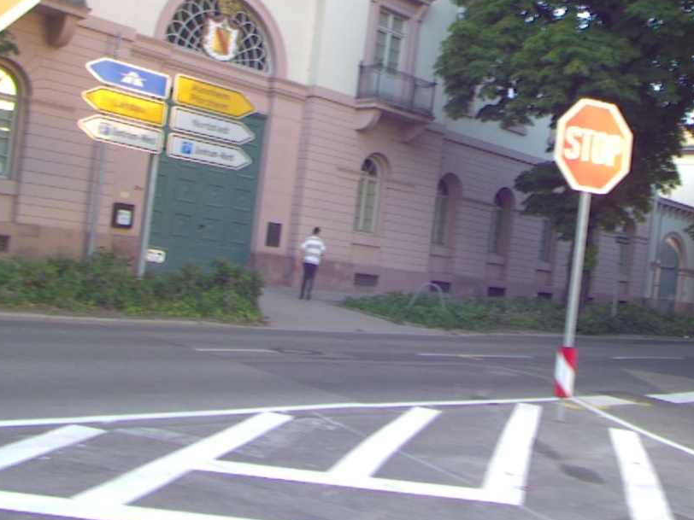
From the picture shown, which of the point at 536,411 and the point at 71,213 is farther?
the point at 71,213

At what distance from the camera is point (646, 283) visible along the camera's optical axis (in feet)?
124

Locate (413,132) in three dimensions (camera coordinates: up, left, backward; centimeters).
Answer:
(376, -206, -2576)

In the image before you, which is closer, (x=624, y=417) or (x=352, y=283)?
(x=624, y=417)

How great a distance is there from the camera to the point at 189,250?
2232 centimetres

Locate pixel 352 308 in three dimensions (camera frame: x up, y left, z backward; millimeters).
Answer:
(-1154, -176, -20943)

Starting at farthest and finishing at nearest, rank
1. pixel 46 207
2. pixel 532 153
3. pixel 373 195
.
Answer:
pixel 532 153
pixel 373 195
pixel 46 207

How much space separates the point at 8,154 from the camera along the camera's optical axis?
18926 mm

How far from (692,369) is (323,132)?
1195 centimetres

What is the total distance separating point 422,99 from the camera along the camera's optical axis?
2651cm

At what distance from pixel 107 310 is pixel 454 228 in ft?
55.9

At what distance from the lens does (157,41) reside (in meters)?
20.8

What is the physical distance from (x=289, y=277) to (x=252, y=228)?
1648 mm

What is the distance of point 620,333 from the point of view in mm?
24515

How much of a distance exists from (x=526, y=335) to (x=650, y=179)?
613 cm

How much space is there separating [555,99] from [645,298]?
67.2 feet

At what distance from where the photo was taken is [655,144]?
22.9 metres

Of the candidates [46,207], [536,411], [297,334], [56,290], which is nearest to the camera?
[536,411]

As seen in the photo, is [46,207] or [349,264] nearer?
[46,207]

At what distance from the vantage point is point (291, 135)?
2383cm

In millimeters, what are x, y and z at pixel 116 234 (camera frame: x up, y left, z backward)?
(593, 5451, -20698)

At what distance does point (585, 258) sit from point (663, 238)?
59.5 feet

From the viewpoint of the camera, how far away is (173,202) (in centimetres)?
2196
